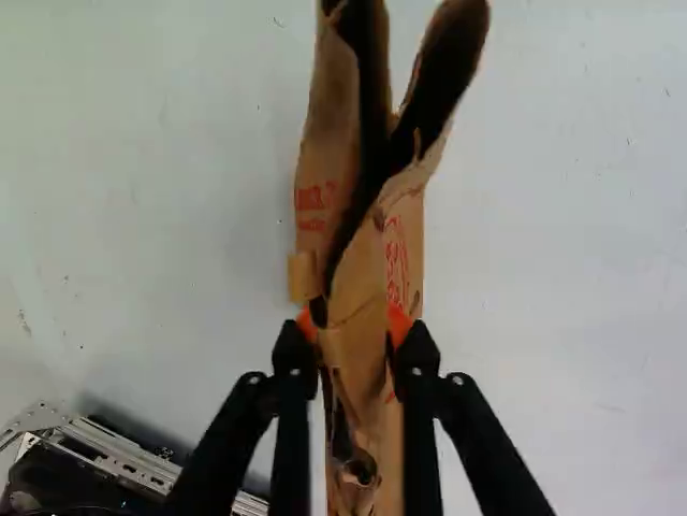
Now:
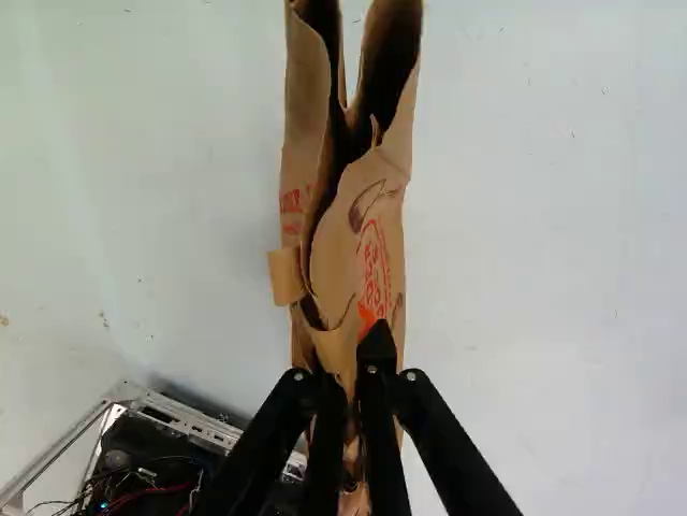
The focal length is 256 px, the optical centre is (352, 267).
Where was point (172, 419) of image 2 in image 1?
[98, 455]
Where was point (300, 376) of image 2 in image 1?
on the gripper
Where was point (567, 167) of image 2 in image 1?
[620, 182]
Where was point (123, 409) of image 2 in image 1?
[37, 438]
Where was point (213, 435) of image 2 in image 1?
[149, 478]
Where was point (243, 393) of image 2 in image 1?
[193, 425]
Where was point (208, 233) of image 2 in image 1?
[155, 225]
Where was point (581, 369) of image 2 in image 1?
[598, 420]
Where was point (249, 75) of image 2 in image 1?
[221, 16]
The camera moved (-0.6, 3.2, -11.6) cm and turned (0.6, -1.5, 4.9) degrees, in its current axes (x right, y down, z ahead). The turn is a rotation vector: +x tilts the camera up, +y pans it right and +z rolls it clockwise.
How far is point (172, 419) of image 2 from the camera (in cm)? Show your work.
Match in image 1: (98, 455)
Lens distortion: too large to triangulate
Estimated depth ≈ 53.1 cm
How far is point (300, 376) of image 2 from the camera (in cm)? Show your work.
Match in image 1: it moves with the camera, so can't triangulate
Estimated depth ≈ 12.6 cm
